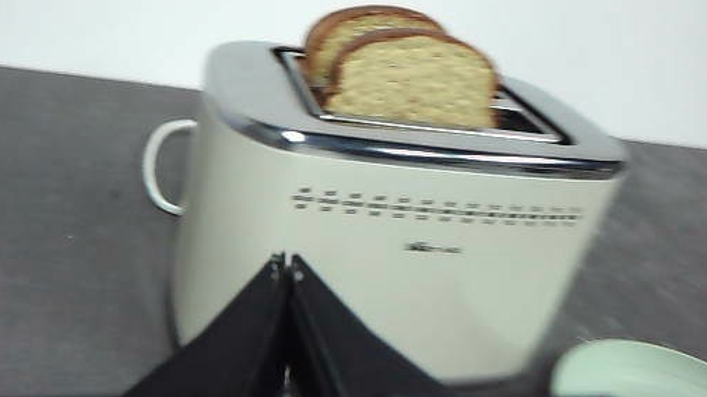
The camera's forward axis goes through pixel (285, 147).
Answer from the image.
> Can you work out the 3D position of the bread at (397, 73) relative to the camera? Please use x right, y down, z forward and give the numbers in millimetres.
[63, -41, 354]
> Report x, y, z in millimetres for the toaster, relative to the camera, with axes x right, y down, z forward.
[89, 47, 342]
